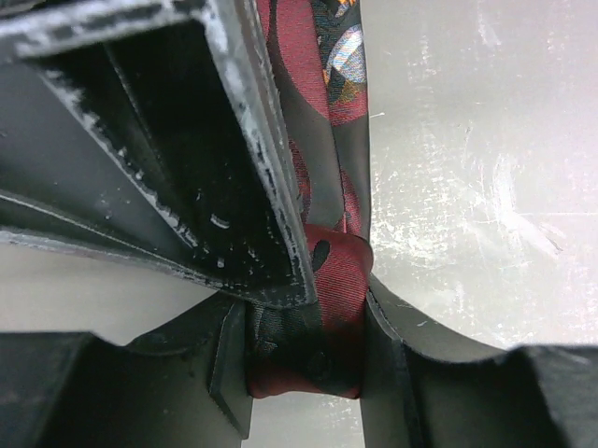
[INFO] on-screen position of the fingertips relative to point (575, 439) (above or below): above
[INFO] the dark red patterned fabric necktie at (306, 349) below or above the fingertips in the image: below
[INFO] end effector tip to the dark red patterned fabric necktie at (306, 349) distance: 52 mm
